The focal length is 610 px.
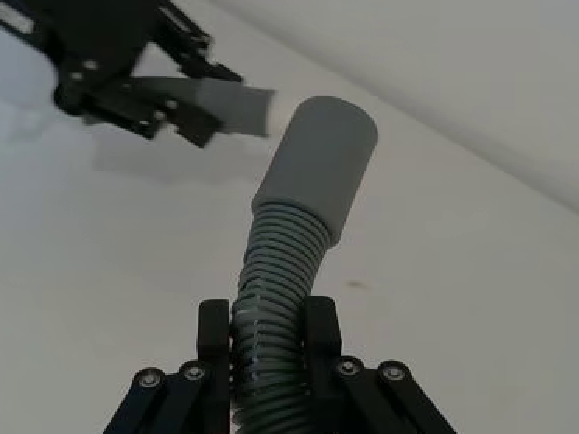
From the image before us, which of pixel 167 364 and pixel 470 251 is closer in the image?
pixel 167 364

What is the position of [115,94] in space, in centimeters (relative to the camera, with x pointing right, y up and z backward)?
(-7.8, 5.5, -27.1)

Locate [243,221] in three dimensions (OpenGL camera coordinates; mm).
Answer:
(-25, -3, -330)

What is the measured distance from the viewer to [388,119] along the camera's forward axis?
0.41 meters

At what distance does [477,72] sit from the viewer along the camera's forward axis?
1.286ft

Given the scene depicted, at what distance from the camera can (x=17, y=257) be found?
29.7cm

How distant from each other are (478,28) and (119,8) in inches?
8.44

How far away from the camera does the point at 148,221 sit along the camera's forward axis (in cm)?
32.4

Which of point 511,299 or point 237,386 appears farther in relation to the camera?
point 511,299

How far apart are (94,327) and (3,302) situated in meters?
0.05

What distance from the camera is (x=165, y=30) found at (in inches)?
11.67

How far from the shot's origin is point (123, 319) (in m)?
0.28

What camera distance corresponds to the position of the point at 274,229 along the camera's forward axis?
0.17 metres

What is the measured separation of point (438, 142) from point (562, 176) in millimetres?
76

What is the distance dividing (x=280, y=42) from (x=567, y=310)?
0.29 metres

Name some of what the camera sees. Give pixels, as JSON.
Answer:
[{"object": "wider cuff", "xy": [319, 159]}]

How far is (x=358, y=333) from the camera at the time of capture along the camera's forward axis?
285 mm

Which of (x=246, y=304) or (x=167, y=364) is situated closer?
(x=246, y=304)
